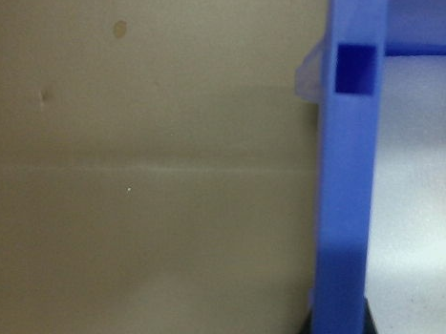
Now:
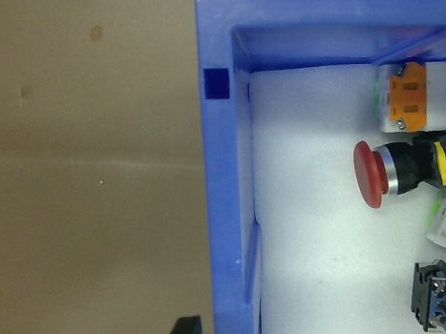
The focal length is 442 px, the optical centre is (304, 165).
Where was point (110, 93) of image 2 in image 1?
[135, 94]
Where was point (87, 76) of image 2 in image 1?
[110, 77]
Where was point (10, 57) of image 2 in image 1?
[28, 59]
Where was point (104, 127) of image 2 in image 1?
[130, 132]
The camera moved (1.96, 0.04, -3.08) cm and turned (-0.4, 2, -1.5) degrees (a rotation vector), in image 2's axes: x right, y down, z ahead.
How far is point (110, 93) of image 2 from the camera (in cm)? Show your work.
Match in image 1: (135, 94)
Lens distortion: small
Without the rotation = (135, 94) rotated by (0.4, -2, 1.5) degrees = (119, 85)
Disparity in x = 119 - 110 = 9 px, too small to triangulate
Depth: about 30.5 cm
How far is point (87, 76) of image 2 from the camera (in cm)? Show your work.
Match in image 1: (110, 77)
Lens distortion: small
Without the rotation = (110, 77) rotated by (0.4, -2, 1.5) degrees = (93, 67)
Disparity in y = 67 - 76 = -9 px, too small to triangulate
Depth: about 30.2 cm
